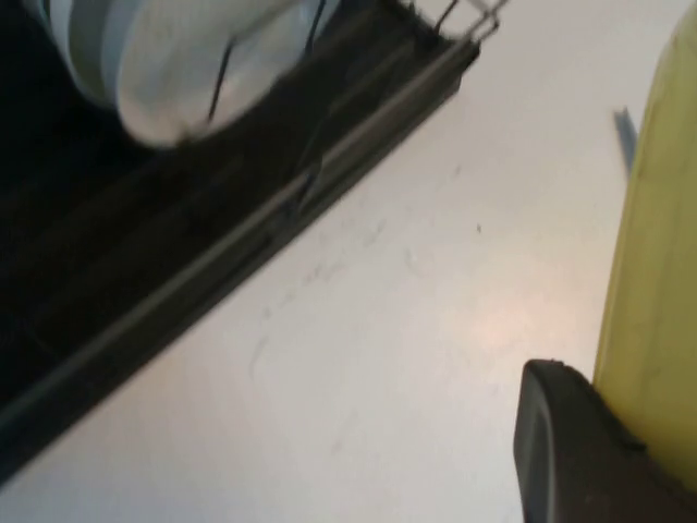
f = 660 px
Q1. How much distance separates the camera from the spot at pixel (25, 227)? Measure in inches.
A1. Approx. 13 inches

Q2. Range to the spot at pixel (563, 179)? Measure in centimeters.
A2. Approx. 46 centimeters

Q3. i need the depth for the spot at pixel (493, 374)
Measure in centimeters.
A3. Approx. 40 centimeters

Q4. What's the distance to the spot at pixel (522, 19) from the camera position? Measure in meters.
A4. Approx. 0.51 meters

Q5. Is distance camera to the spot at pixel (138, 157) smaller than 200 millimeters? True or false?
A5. False

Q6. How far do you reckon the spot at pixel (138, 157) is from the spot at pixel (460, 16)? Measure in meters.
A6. Approx. 0.27 meters

